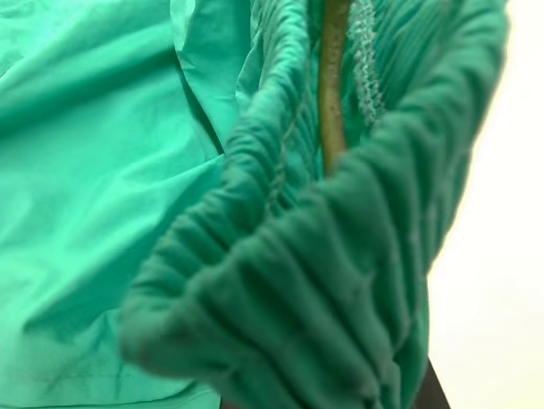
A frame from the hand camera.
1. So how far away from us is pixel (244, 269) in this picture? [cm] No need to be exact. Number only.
7
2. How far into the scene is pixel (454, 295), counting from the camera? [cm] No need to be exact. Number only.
20
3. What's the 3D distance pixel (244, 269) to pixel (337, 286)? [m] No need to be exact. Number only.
0.02
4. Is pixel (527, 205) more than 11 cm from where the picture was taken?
Yes
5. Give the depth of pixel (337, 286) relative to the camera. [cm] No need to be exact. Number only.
7
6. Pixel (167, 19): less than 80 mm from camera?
No
